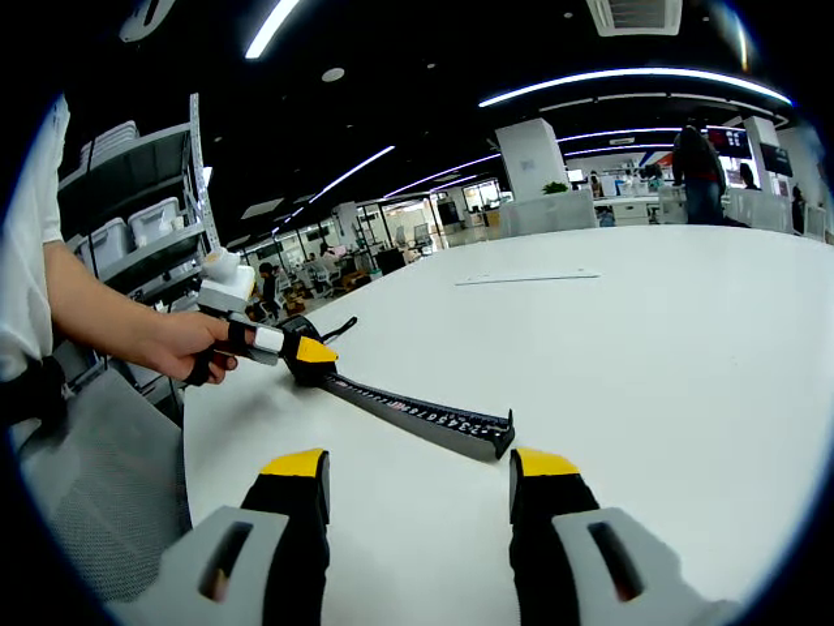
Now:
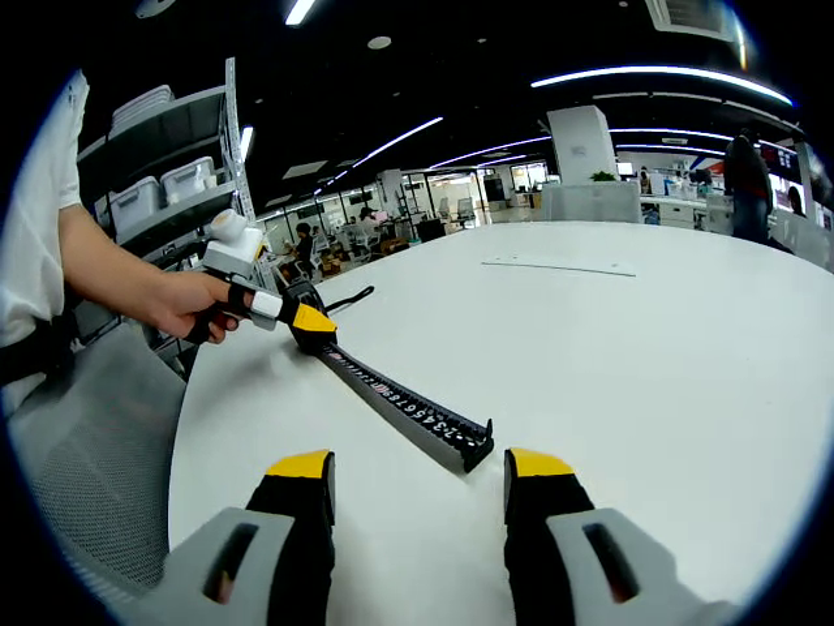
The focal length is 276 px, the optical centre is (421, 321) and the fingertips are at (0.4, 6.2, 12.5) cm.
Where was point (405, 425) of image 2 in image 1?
[432, 433]
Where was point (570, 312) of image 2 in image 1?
[548, 316]
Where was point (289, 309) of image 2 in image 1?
[291, 343]
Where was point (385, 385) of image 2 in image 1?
[400, 402]
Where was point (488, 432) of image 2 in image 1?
[509, 422]
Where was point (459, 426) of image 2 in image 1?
[482, 422]
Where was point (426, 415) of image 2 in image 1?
[449, 420]
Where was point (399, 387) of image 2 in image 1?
[415, 402]
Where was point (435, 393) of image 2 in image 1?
[448, 401]
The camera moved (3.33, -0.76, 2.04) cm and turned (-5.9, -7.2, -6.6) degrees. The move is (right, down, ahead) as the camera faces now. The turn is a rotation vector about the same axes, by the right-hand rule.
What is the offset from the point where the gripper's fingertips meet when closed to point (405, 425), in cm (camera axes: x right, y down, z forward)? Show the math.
Same point in image 1: (432, 433)
Lens distortion: small
Without the rotation = (432, 433) rotated by (5.9, 7.2, 6.6) degrees = (455, 405)
Parallax in x = 455 - 405 = 50 px
Pixels from centre = 455 - 421 = 34 px
Depth = (focal length * move right - pixels from centre * move ahead) / parallax = (276 * 3.33 - 34 * 2.04) / 50 = (919.08 - 69.36) / 50 = 849.72 / 50 = 17.0 cm
Right of the camera ~ -1.0 cm
Down from the camera ~ 6.7 cm
Offset = (right, down, depth) - fingertips = (-1.0, 6.7, 17.0) - (0.4, 6.2, 12.5) = (-1.4, 0.5, 4.5) cm
Between the fingers? no
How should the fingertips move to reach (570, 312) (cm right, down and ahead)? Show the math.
Same point in image 1: (548, 316)
Lens distortion: too large to triangulate
Estimated depth ~ 27.0 cm
Right of the camera ~ 16.2 cm
Down from the camera ~ -1.0 cm
Offset = (right, down, depth) - fingertips = (16.2, -1.0, 27.0) - (0.4, 6.2, 12.5) = (15.8, -7.2, 14.5) cm
Between the fingers? no
